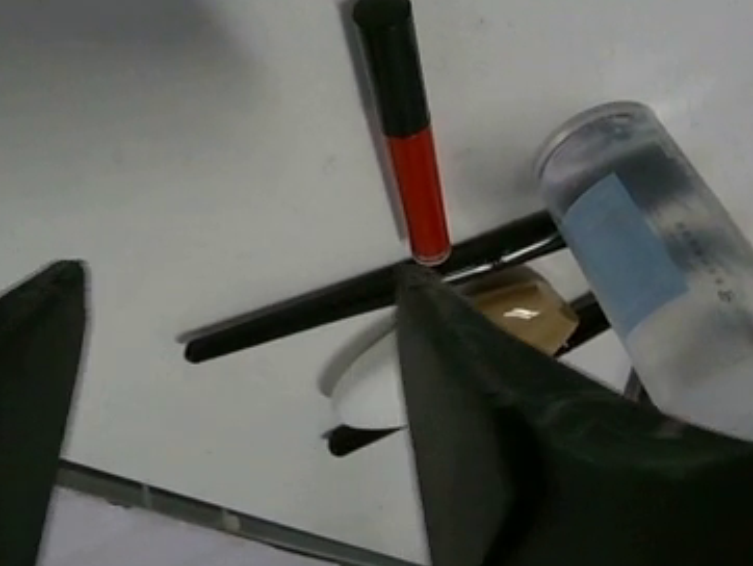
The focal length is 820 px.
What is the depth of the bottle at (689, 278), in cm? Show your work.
True size ≈ 4.0 cm
Edge pixels: (612, 330), (747, 240)
Apparent size = sqrt((747 - 612)^2 + (330 - 240)^2) = 162 px
Depth = focal length * true size / apparent size = 820 * 4.0 / 162 = 20.2 cm
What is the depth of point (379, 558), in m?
0.554
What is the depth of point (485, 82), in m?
0.217
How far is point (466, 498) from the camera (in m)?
0.098
